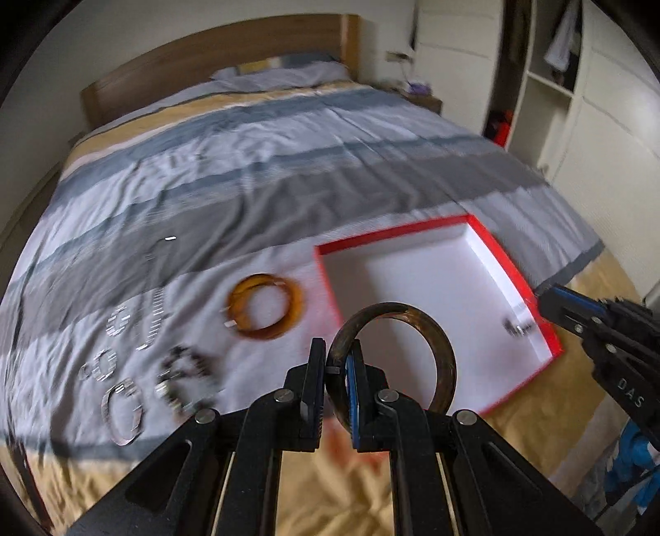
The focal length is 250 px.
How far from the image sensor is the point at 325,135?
53.2 centimetres

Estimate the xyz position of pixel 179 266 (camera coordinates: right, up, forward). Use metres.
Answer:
(-0.203, 0.018, 0.287)

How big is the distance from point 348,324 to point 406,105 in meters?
0.977

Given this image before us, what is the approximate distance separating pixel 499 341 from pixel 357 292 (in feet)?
0.544

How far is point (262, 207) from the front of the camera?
357mm

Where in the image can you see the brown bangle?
(432, 341)

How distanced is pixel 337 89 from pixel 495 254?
112.4 cm

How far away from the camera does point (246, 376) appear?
0.210m

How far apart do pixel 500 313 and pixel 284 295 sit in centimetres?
24.3

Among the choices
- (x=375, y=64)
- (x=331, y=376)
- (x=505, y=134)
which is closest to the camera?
(x=331, y=376)

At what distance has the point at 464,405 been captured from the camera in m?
0.191

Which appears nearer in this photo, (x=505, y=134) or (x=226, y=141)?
(x=226, y=141)

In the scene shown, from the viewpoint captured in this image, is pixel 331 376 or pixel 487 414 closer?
pixel 331 376

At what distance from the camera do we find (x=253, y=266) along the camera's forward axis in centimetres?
28.7

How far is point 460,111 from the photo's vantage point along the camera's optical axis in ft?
4.019

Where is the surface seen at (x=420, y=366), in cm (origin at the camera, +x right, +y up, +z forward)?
(7.9, -7.9, 21.7)

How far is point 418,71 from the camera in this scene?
4.465ft

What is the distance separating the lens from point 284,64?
41.33 inches
